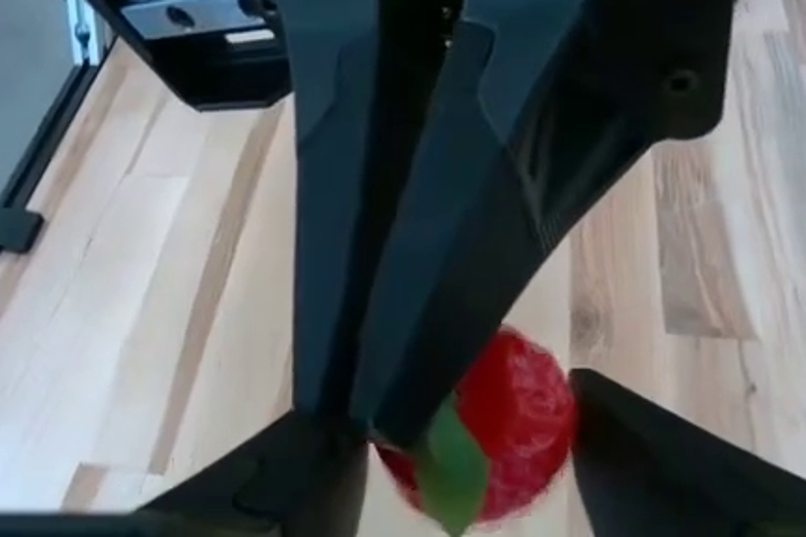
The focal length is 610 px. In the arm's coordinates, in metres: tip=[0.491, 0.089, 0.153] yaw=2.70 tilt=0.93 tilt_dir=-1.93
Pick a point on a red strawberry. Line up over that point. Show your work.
Red strawberry: pixel (517, 408)
Where the gripper would land: (472, 392)
Gap right in the image ≈ 0.006 m
Gap up in the image ≈ -0.010 m
Image right, in the arm's axes = (cos(yaw), sin(yaw)) = (cos(2.70), sin(2.70)) = (-0.904, 0.427)
Image up, in the arm's axes = (-sin(yaw), cos(yaw)) = (-0.427, -0.904)
Move = gap right · image right + gap up · image up = 0.006 · (-0.904, 0.427) + (-0.010) · (-0.427, -0.904) = (-0.001, 0.012) m
New position = tip + move = (0.491, 0.089) + (-0.001, 0.012) = (0.490, 0.101) m
Distance to move = √((-0.001)² + 0.012²) = 0.012 m
Lined up already (within 0.02 m)? 0.012 < 0.02, so yes
